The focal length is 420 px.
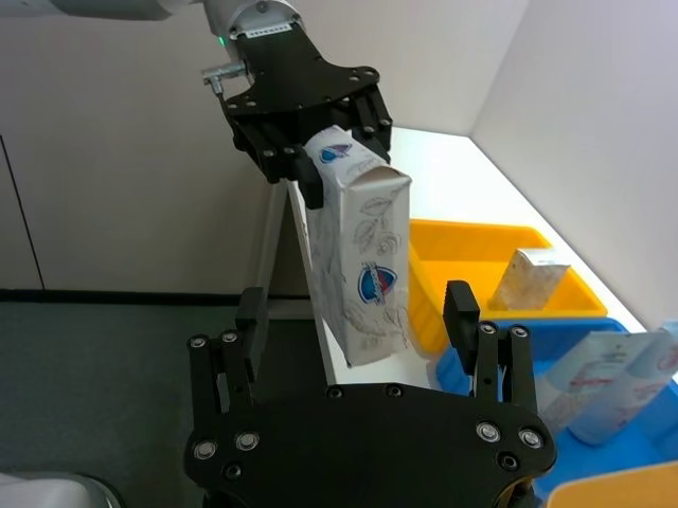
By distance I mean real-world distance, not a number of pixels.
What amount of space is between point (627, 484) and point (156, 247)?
3.495 ft

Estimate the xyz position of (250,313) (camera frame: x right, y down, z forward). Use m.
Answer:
(-0.035, 0.024, 0.163)

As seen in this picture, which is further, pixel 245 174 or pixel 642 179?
pixel 245 174

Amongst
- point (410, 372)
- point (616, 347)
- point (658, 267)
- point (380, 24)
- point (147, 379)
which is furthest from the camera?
point (147, 379)

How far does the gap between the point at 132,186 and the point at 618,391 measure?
3.234ft

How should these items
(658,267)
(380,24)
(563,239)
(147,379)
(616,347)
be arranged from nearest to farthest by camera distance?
1. (616,347)
2. (658,267)
3. (563,239)
4. (380,24)
5. (147,379)

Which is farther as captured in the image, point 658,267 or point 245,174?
point 245,174

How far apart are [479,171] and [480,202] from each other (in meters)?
0.139

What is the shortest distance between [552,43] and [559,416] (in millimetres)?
758

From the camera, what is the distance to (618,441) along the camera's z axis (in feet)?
1.476

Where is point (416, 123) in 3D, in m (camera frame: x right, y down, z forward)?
(0.193, -0.328, 1.055)

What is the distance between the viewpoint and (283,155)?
21.3 centimetres

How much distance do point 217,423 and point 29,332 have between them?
126.4cm

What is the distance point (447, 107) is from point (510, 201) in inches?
13.25

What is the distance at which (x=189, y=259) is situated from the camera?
114.3cm

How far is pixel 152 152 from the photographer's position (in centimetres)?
92.0

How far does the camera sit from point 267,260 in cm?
116.1

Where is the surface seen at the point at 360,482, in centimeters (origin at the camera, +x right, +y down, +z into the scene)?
(0.5, 5.6, 10.1)

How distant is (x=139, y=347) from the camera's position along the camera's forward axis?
43.32 inches

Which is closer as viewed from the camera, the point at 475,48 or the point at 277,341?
the point at 475,48

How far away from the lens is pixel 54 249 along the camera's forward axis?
104.1 cm

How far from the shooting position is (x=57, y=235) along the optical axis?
3.339 ft

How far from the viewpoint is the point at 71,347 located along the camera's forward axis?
107.4cm
